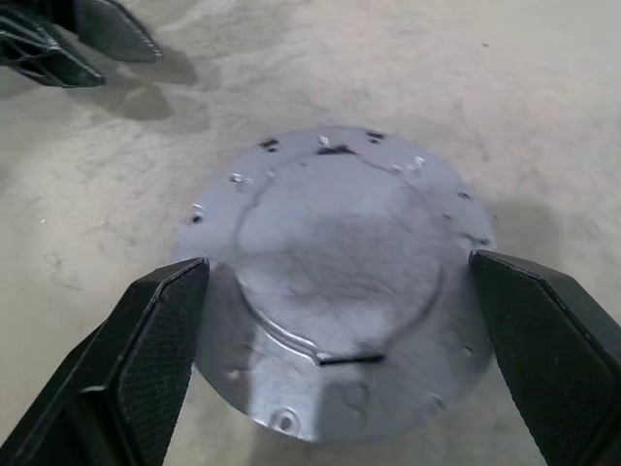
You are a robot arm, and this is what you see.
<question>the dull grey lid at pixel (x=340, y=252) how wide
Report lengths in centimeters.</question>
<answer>6.9 cm</answer>
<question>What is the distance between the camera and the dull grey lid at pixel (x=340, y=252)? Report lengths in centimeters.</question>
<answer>10.1 cm</answer>
